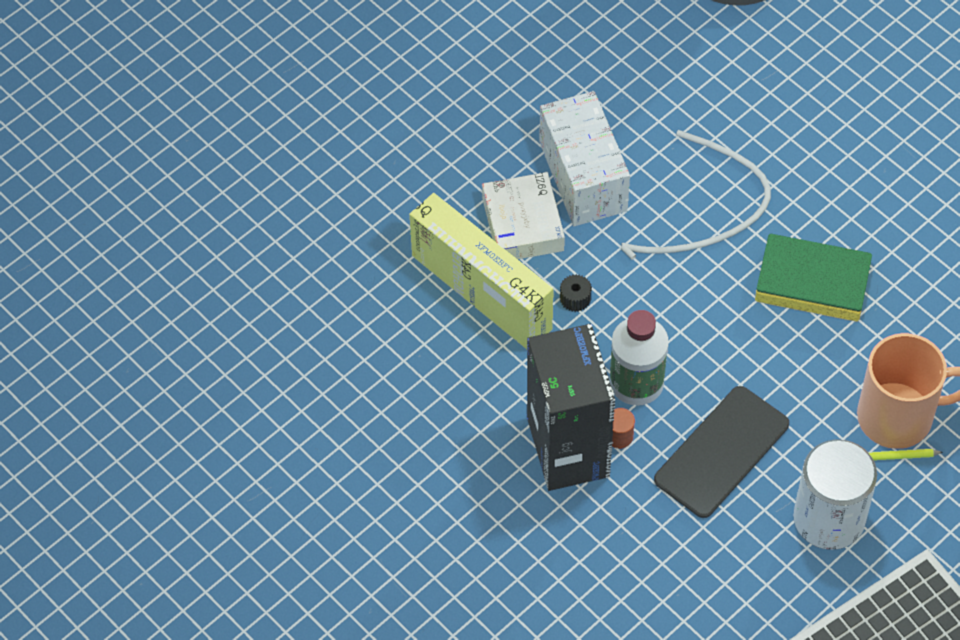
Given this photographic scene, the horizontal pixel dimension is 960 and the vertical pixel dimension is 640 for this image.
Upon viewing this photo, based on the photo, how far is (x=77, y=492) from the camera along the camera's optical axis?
106.26 inches

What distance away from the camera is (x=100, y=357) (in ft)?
9.125

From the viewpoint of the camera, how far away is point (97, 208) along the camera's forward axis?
9.443 feet

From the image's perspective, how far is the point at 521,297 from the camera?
271.2cm

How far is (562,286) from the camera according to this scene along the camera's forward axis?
279.1cm

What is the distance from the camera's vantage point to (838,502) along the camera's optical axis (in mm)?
2562

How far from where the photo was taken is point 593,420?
258.0 cm

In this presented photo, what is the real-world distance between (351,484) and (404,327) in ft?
0.646

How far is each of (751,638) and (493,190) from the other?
584mm

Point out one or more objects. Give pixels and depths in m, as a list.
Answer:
- box (569, 406): 2.549 m
- gear (575, 293): 2.787 m

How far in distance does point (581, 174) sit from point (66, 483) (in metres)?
0.643

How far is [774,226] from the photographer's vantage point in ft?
9.367

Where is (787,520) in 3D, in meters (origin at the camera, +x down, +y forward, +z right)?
(0.207, 2.672, 0.318)

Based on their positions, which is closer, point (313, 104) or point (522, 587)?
point (522, 587)

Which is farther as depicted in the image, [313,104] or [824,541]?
[313,104]

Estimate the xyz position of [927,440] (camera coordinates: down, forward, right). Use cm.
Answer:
(12.7, 271.8, 47.1)

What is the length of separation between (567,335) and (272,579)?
39.5 cm

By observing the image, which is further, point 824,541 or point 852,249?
point 852,249
